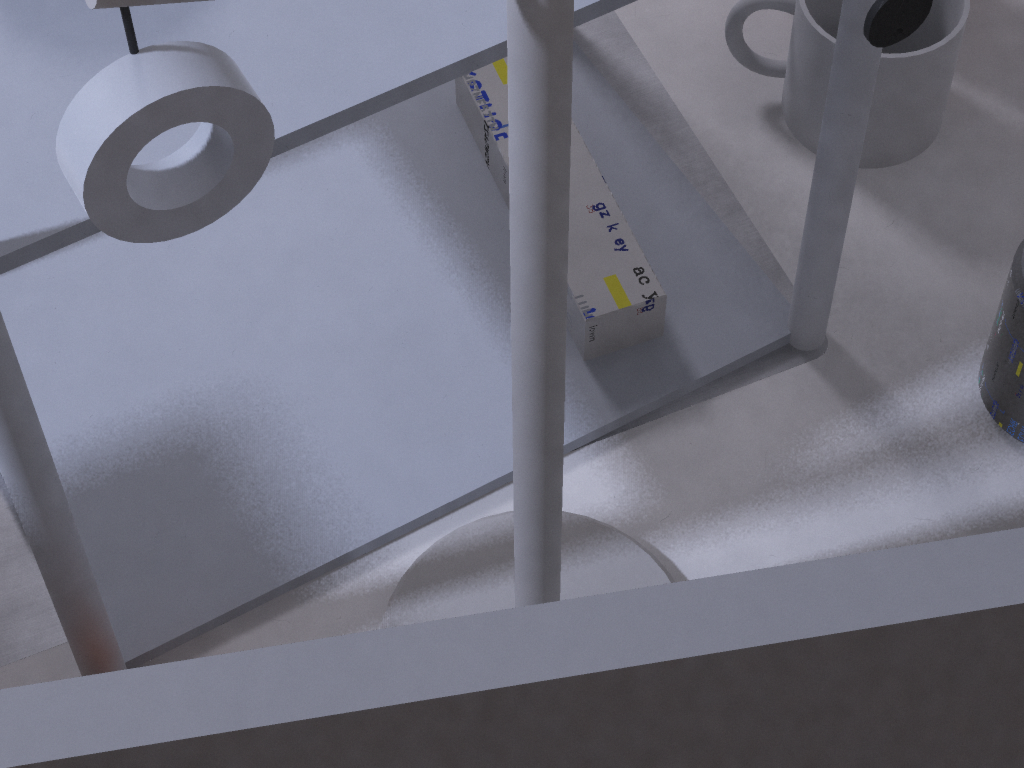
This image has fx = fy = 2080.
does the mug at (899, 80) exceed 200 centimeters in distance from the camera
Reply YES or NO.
NO
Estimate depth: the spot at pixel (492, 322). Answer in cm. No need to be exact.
approximately 109 centimeters
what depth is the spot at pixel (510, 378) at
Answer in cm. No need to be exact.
approximately 107 centimeters
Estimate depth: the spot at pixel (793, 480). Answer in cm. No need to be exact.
approximately 104 centimeters
